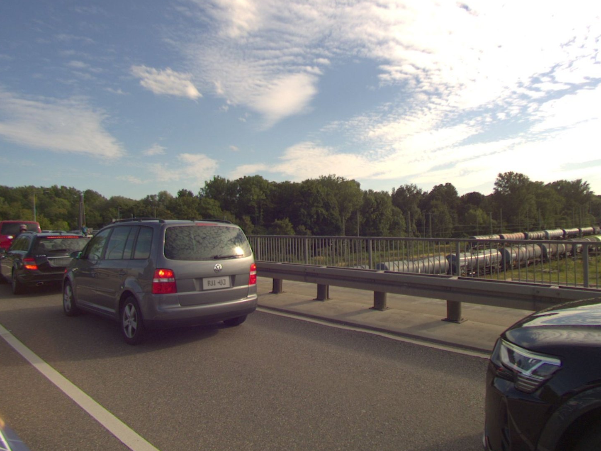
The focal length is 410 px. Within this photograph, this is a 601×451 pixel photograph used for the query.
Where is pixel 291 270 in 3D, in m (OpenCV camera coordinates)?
(-0.16, 0.85, 8.06)

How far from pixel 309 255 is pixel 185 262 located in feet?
22.5

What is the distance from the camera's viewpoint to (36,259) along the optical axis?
378 inches

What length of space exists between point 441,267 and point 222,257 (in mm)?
5456

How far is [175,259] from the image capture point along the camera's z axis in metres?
5.20

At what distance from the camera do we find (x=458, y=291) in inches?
2156

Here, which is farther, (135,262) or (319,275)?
(319,275)

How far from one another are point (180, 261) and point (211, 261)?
0.38 meters

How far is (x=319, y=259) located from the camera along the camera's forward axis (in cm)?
1153

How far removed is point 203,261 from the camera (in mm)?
5518

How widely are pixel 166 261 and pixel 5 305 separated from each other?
18.1 ft

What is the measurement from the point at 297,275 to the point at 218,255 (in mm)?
2523

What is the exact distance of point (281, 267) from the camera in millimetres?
8176

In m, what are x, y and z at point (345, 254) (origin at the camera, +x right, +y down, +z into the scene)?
(1.19, 0.74, 10.96)

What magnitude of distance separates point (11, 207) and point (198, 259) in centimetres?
9425

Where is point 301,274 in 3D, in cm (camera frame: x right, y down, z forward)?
(2, 91, 785)

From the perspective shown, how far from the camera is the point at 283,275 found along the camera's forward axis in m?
8.18

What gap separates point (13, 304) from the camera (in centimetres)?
874

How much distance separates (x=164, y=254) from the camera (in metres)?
5.23
